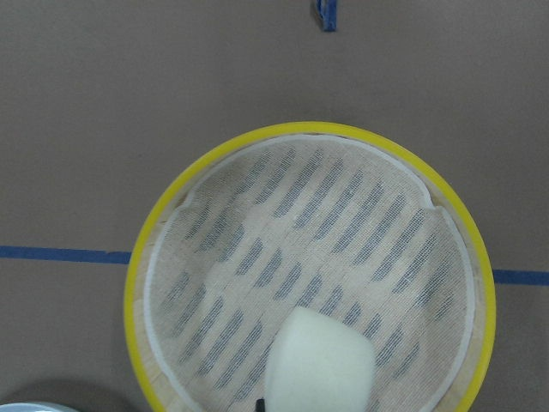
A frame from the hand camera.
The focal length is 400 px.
* **point [446, 13] z-depth (millimetres):** 284
* **lens-to-point [433, 128] distance (millimetres):** 285
* **measured depth of point [297, 88] (millimetres):** 297
* **nearer the camera, point [257, 331] or point [92, 105]:** point [257, 331]
* **estimated 3D distance, point [92, 105] to point [297, 88] (millimetres):** 163
* **distance camera to point [229, 342] (millimetres):** 276
* **point [275, 263] depth (millimetres):** 273
